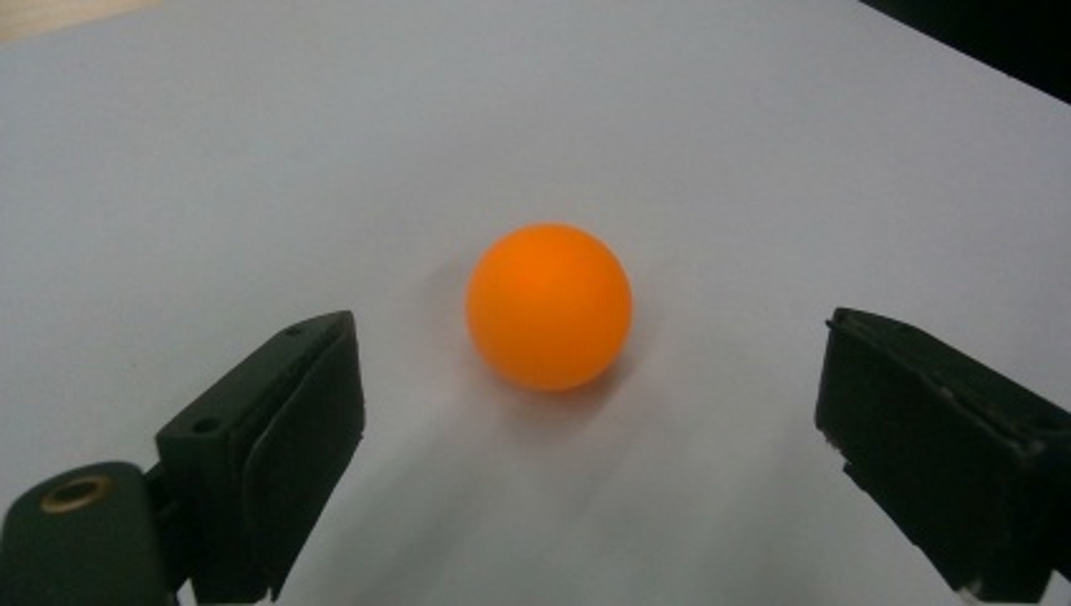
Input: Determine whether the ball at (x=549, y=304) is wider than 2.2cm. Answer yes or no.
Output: yes
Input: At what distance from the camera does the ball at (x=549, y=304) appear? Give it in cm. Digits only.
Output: 11.7
